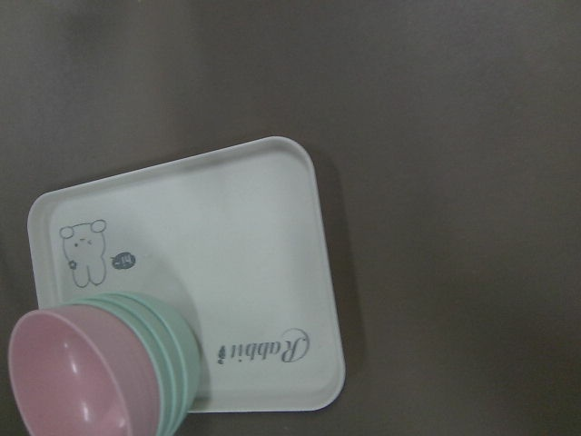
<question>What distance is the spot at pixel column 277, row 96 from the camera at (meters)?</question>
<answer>Depth: 0.353 m.</answer>
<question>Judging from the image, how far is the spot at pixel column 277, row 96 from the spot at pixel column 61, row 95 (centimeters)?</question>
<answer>They're about 23.9 cm apart.</answer>
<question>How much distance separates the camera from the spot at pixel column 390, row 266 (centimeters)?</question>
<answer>It's about 32.6 cm away.</answer>
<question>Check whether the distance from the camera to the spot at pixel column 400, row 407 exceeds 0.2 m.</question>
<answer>yes</answer>
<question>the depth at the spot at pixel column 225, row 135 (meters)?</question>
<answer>The depth is 0.371 m.</answer>
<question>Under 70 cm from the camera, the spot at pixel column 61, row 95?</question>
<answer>yes</answer>
